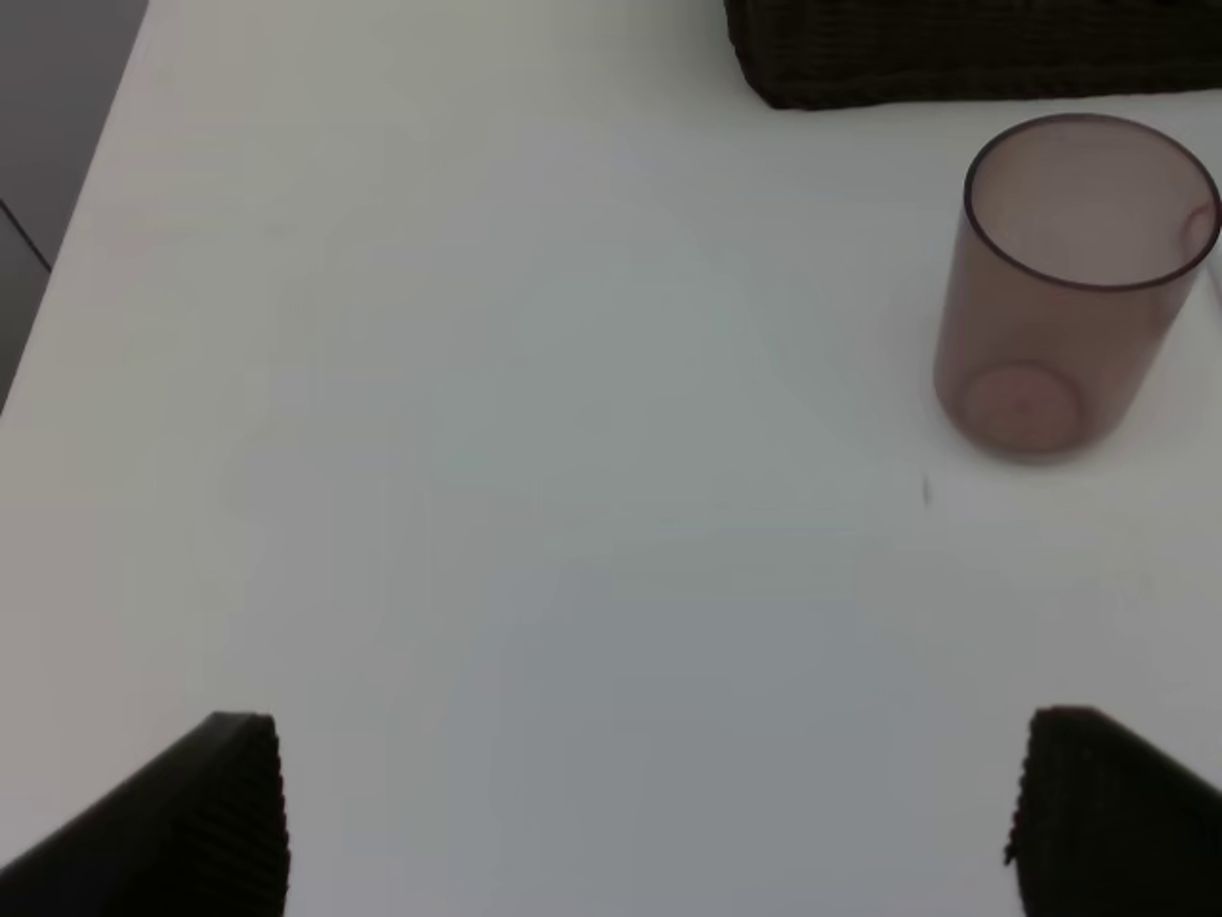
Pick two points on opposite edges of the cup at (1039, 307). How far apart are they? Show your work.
True size ~ 10.9 cm
Edge pixels: (971, 441), (1134, 123)
Apparent size = sqrt((1134 - 971)**2 + (441 - 123)**2) = 357 px
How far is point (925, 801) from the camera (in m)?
0.335
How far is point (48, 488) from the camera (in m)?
0.416
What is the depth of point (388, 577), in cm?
38.7
